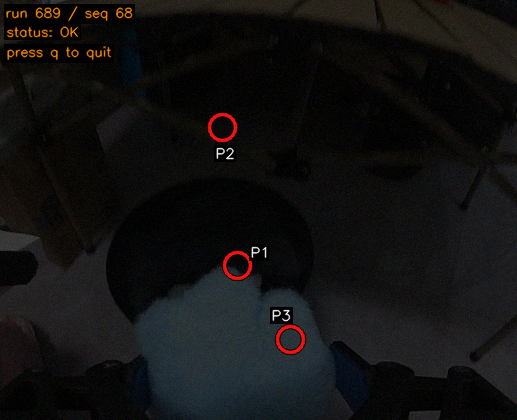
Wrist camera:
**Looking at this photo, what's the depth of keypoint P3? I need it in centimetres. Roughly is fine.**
11 cm

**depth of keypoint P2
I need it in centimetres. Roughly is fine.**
101 cm

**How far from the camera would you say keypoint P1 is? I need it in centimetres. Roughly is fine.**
53 cm

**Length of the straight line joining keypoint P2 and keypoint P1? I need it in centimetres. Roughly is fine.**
59 cm

